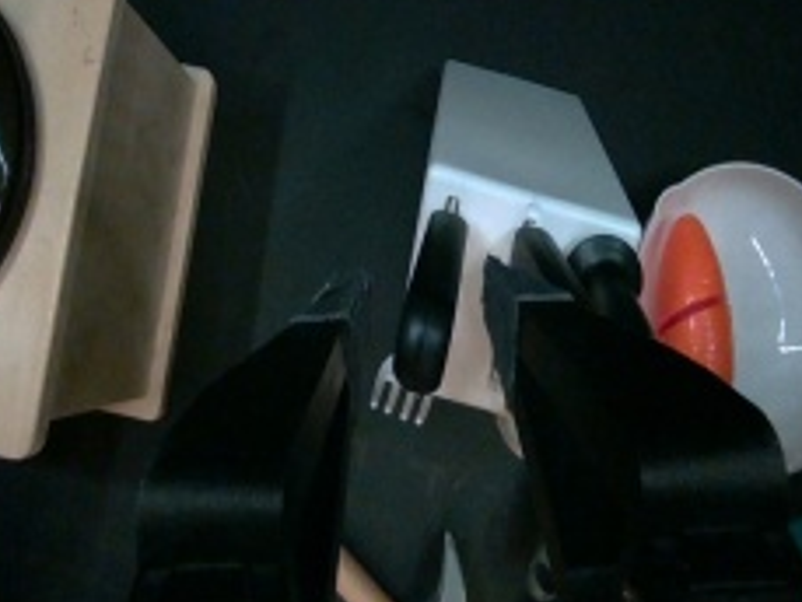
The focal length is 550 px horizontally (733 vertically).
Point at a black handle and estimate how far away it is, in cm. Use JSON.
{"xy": [425, 309], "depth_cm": 12.2}
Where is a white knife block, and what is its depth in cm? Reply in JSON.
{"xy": [509, 218], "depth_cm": 17.1}
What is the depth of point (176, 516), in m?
0.070
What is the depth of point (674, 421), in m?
0.075
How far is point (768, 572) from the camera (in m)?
0.068
